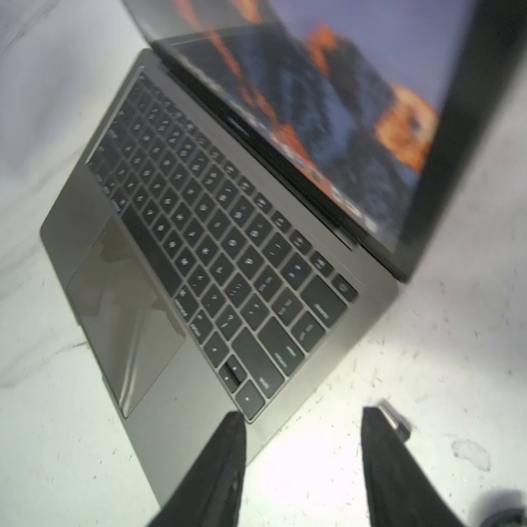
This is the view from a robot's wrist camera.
In the end effector frame, the vertical misalignment between the approach axis and the laptop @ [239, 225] is 1.4cm up.
In the gripper's forward direction, the gap from the tips to the laptop measures 13.0cm.
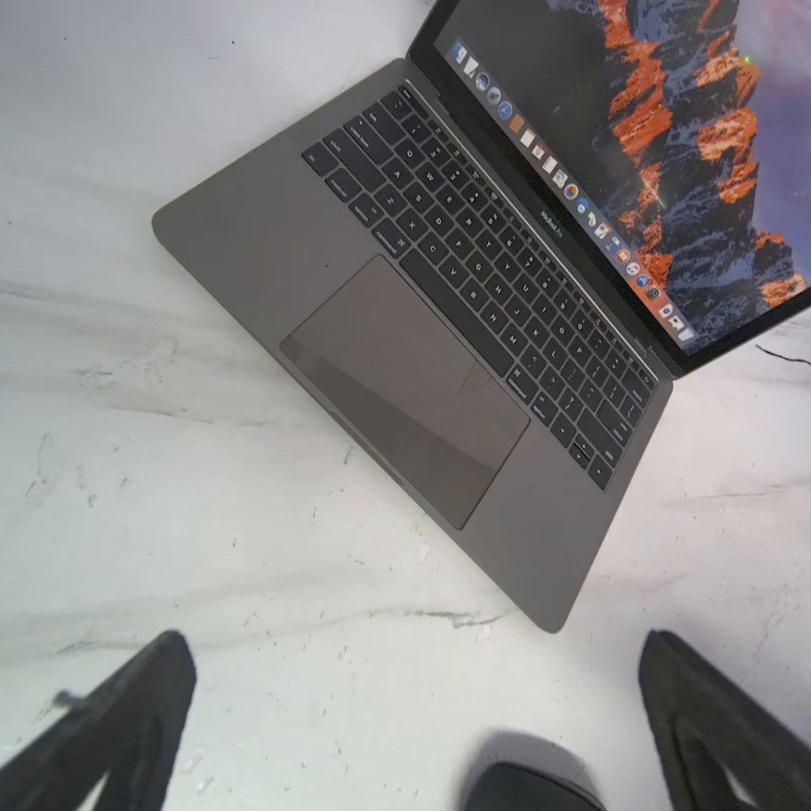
In the end effector frame, the vertical misalignment between the approach axis and the laptop is 6.7cm up.
In the gripper's forward direction, the gap from the tips to the laptop measures 28.1cm.
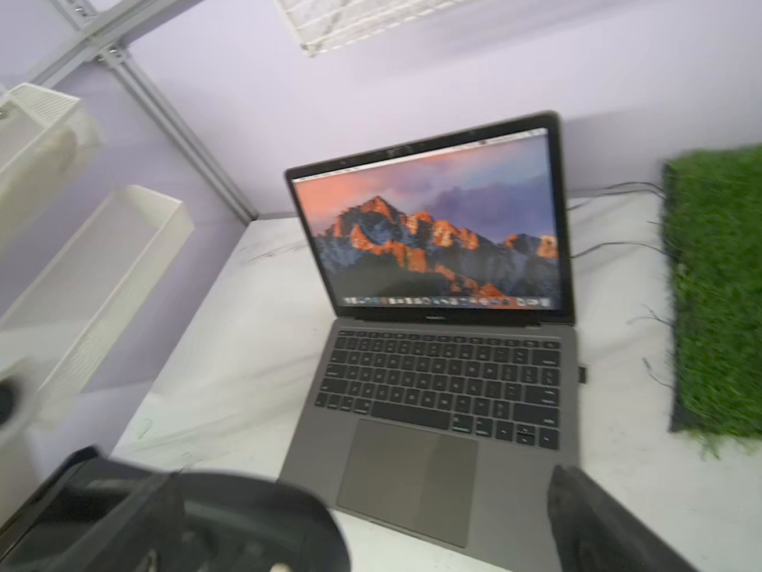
In the gripper's forward direction, the gap from the tips to the laptop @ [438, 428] measures 23.1cm.
